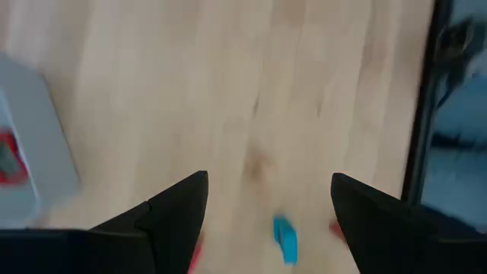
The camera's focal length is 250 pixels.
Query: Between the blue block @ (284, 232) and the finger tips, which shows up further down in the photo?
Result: the blue block @ (284, 232)
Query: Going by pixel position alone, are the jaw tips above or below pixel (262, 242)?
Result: above
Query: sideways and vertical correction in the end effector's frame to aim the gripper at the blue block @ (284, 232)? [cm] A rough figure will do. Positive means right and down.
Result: 3, 14
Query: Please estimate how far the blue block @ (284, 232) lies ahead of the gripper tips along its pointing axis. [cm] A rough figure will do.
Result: 13
